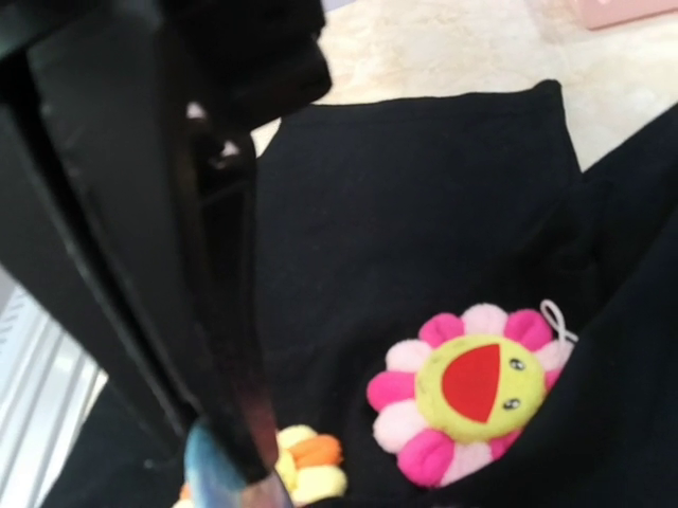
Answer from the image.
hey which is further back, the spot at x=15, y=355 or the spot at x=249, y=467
The spot at x=15, y=355

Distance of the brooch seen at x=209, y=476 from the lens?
7.7 cm

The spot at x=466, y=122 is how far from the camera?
28.4 cm

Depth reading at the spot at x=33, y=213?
7.5 cm

